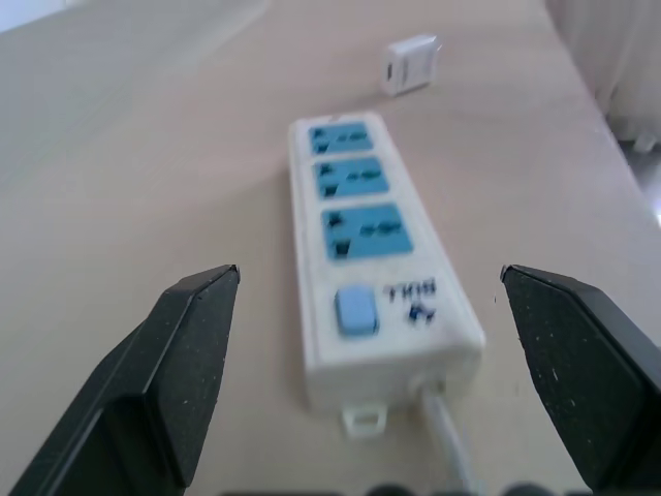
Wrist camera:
Query: i need the depth for the spot at 277,402
Give it in mm. Answer in a sentence.
Result: I'd say 141 mm.
Query: Find the depth of the charger @ 410,64. Give it in mm. Tell me briefly.
Result: Maybe 296 mm.
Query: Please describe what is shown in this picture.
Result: A white power strip with blue sockets and a blue switch lies on a pale surface between two black gripper fingers, with a small white block-shaped object behind it.
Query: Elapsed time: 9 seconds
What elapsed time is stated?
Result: 9 seconds
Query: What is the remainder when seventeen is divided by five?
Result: The remainder is two.
Query: What's the depth of the spot at 545,93 in this frame (mm)? Tell me briefly.
Result: Estimated at 310 mm.
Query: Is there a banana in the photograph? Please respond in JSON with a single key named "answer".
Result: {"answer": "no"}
Query: please estimate depth for the strip @ 364,243
Give it in mm. Answer in a sentence.
Result: It's about 157 mm away.
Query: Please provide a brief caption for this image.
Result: Power strip between gripper fingers
